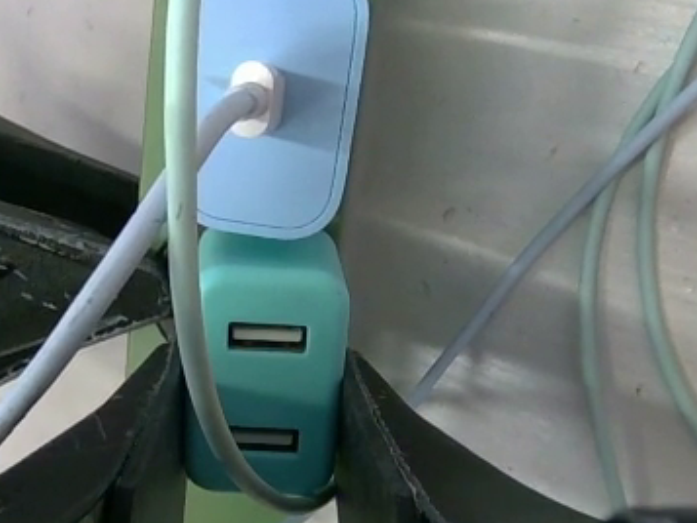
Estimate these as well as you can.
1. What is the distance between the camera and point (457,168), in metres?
0.179 m.
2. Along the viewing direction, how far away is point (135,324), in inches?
6.6 in.
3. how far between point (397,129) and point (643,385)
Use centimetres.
7.8 cm.
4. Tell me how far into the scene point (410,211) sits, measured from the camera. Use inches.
7.4 in.
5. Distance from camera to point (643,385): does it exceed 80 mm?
Yes.
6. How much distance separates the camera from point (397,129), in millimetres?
186 mm.
